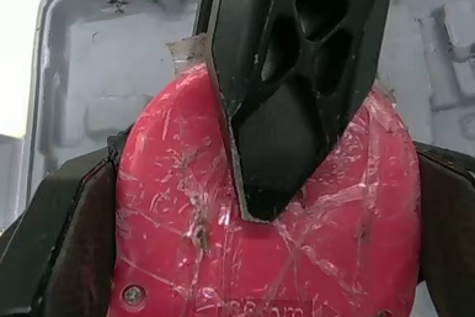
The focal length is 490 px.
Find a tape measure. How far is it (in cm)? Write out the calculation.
Position in the image: (196, 246)
Edges: (117, 206), (421, 231)
Size in the image = sqrt((421 - 117)^2 + (231 - 206)^2) = 305 px
Physical size: about 5.5 cm
Distance = focal length * physical size / size in the image = 490 * 5.5 / 305 = 8.8 cm
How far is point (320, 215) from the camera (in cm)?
8.6
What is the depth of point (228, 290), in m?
0.09
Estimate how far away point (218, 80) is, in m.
0.07
